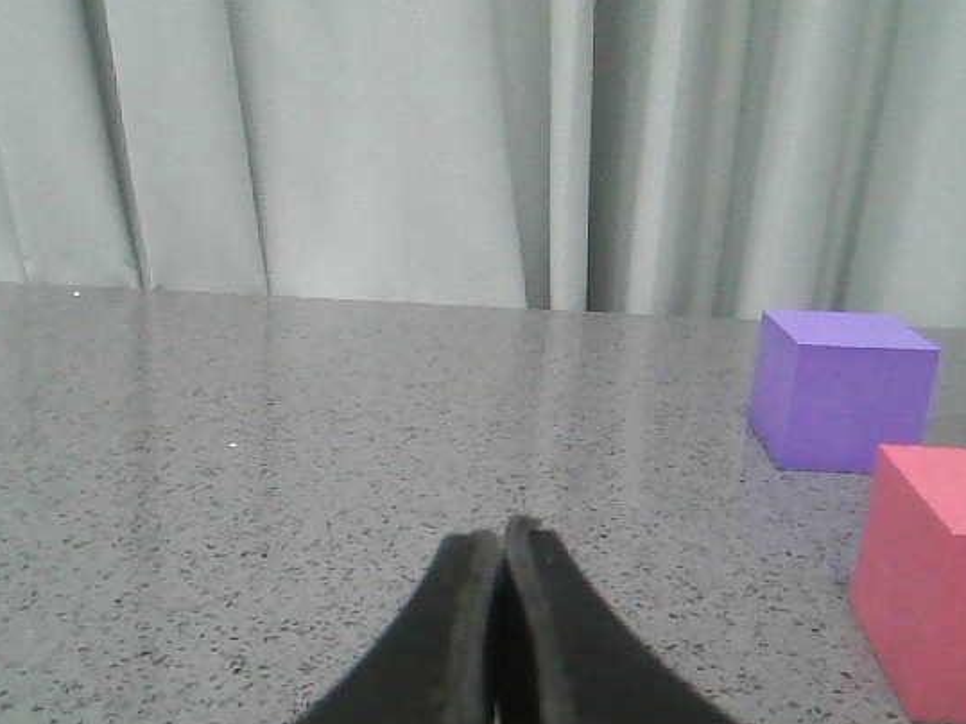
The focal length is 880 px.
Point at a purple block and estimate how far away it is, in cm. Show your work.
Pixel: (839, 387)
Edge pixels: (754, 388), (933, 397)
Apparent size = √((933 − 754)² + (397 − 388)²) = 179 px
Actual size ≈ 8.0 cm
Distance = focal length × actual size / apparent size = 880 × 8.0 / 179 = 39.3 cm
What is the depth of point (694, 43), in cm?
61.0
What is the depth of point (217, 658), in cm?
25.9
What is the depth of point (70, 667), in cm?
25.3
